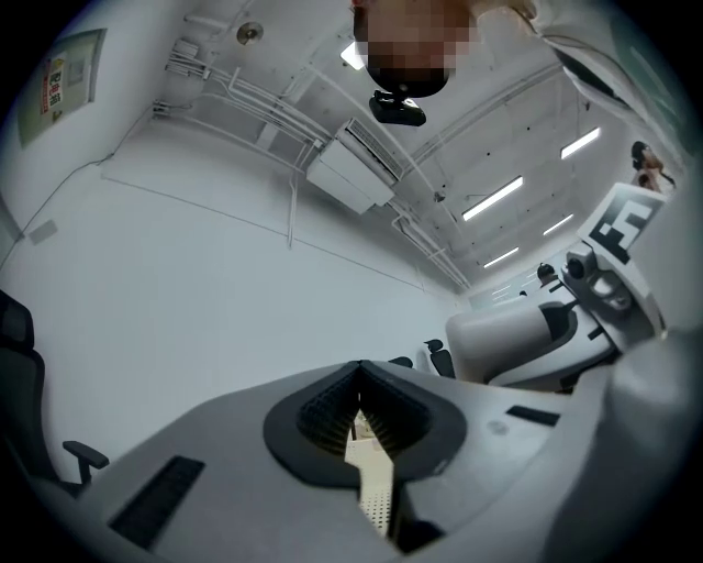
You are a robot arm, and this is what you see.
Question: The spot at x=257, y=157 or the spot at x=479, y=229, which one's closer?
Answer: The spot at x=257, y=157.

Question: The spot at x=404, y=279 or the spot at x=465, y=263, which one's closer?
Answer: The spot at x=404, y=279.

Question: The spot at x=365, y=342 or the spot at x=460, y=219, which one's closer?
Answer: The spot at x=365, y=342.

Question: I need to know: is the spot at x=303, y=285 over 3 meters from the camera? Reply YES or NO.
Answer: NO.

